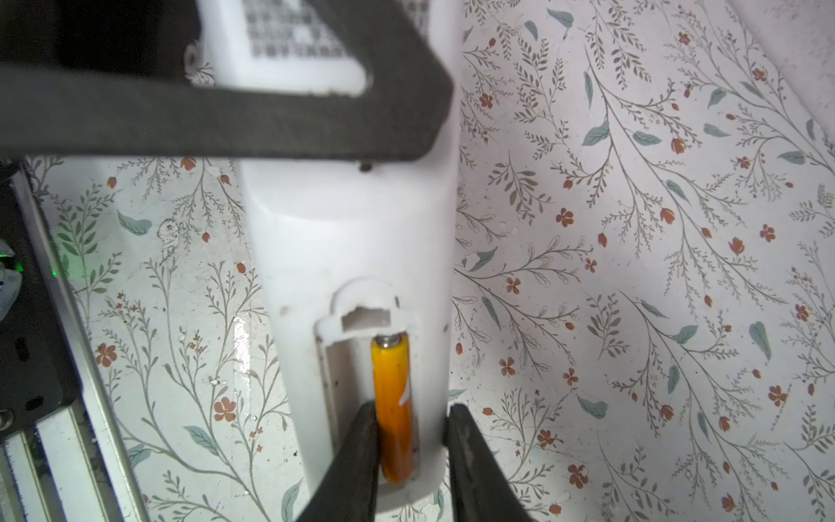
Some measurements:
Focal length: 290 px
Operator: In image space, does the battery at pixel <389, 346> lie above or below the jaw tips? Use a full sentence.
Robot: The battery at pixel <389, 346> appears above the jaw tips in the picture.
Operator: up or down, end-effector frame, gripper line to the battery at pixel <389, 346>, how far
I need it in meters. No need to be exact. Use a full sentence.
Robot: In the end effector frame, the vertical misalignment between the approach axis and the battery at pixel <389, 346> is 0.03 metres up.
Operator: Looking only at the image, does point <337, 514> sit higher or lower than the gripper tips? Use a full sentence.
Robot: Point <337, 514> is lower in the image.
